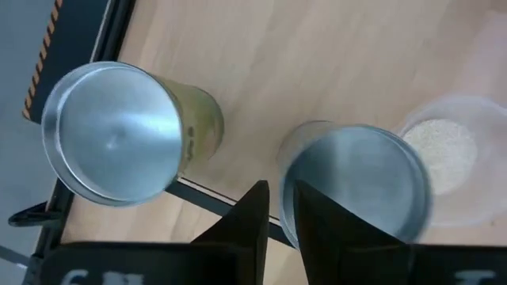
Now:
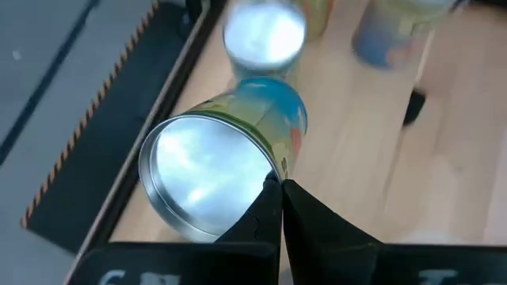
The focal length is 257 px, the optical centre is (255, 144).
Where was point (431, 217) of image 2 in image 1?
[467, 82]
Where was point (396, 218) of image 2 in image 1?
[426, 83]
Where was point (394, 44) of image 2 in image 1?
out of view
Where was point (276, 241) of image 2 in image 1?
on the gripper
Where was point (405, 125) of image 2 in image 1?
out of view
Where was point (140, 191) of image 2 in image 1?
[126, 55]
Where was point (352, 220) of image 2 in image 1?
[390, 60]
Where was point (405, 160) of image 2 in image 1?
[452, 11]
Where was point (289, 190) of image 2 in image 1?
on the gripper
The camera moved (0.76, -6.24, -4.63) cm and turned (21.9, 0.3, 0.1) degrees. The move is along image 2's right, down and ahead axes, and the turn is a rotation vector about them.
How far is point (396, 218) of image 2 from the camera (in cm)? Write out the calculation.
In image 1: (426, 83)
Lens distortion: small
Corrected for the turn = (426, 83) rotated by (-21.9, -0.3, -0.1) degrees = (421, 182)
Disparity in y = 182 − 218 = -36 px
Pixels from centre = 182 − 144 = 38 px
Depth = (focal length × move down − pixels from centre × move ahead) ÷ disparity = (257 × (-6.24) − 38 × (-4.63)) ÷ (-36) = (-1603.68 − (-175.94)) ÷ (-36) = -1427.74 ÷ (-36) = 39.7 cm
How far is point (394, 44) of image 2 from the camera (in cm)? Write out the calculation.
In image 1: out of view, so can't triangulate
Depth ≈ 25.0 cm
